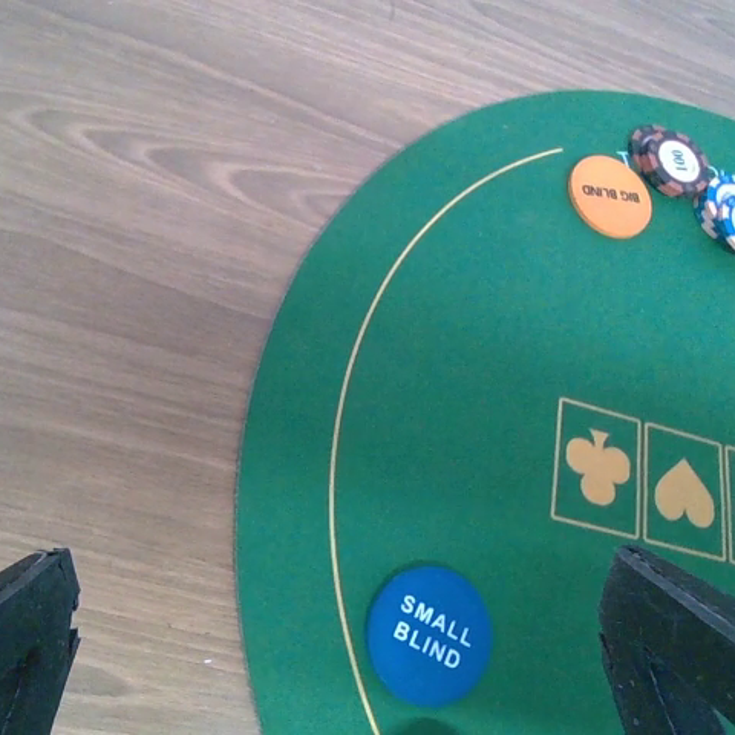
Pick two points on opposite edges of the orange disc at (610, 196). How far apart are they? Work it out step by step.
Physical size ≈ 4.9 cm
Endpoints: (577, 163), (642, 228)
Size in pixels = sqrt((642 - 577)^2 + (228 - 163)^2) = 92 px
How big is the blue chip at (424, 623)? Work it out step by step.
Physical size ≈ 4.9 cm
Endpoints: (407, 570), (451, 702)
Size in pixels = sqrt((451 - 407)^2 + (702 - 570)^2) = 139 px
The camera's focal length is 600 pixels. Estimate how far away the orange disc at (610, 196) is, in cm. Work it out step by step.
Depth = focal length * physical size / size in pixels = 600 * 4.9 / 92 = 32.0 cm
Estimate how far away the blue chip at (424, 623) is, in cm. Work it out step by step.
Depth = focal length * physical size / size in pixels = 600 * 4.9 / 139 = 21.2 cm
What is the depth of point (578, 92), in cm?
34.0
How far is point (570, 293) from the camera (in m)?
0.29
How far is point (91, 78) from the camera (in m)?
0.27
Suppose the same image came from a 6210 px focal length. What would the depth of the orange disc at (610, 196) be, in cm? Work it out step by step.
Depth = focal length * physical size / size in pixels = 6210 * 4.9 / 92 = 330.8 cm
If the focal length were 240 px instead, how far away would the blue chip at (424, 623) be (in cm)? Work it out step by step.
Depth = focal length * physical size / size in pixels = 240 * 4.9 / 139 = 8.5 cm
